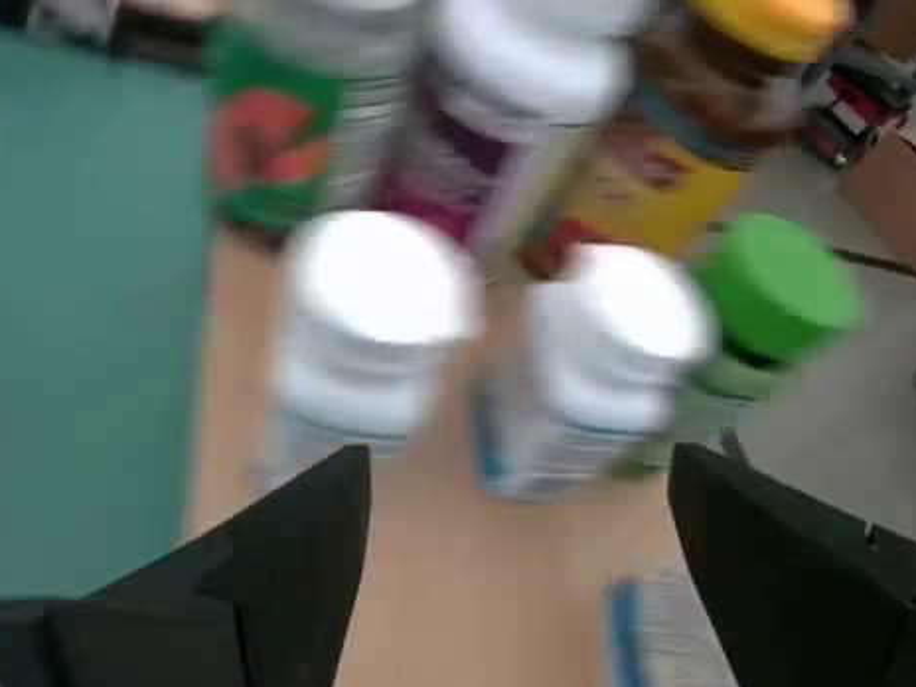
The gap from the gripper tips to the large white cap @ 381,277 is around 2.2 inches.
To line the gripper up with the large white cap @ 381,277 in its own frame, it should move 1.1 inches to the left and 0.9 inches up.
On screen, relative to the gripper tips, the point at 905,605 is lower.
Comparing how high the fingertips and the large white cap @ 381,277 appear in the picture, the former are lower.
